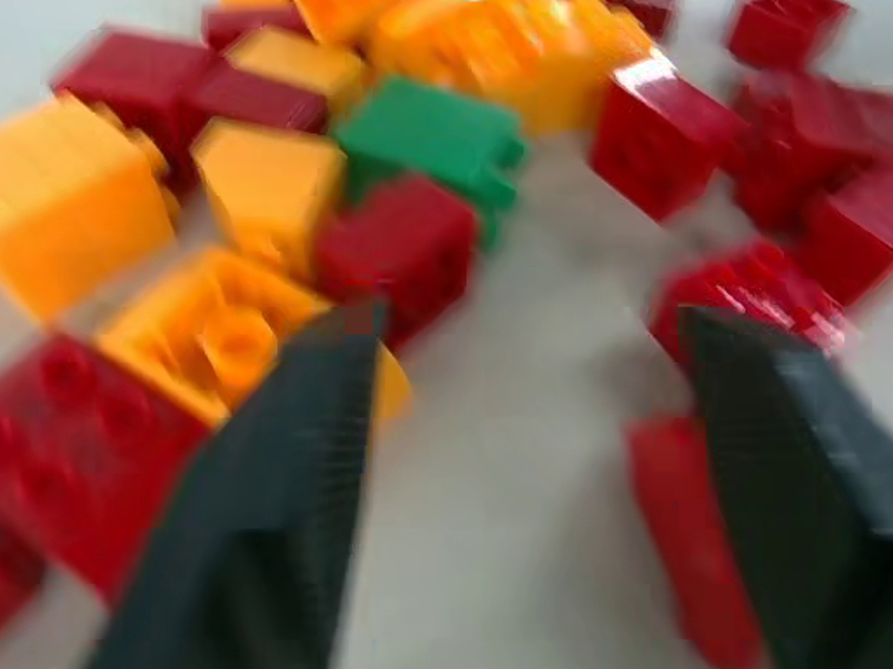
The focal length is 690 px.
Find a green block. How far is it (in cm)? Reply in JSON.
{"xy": [417, 127], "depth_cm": 17.4}
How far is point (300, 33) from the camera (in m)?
0.205
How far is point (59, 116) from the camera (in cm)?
16.6
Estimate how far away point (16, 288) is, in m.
0.153
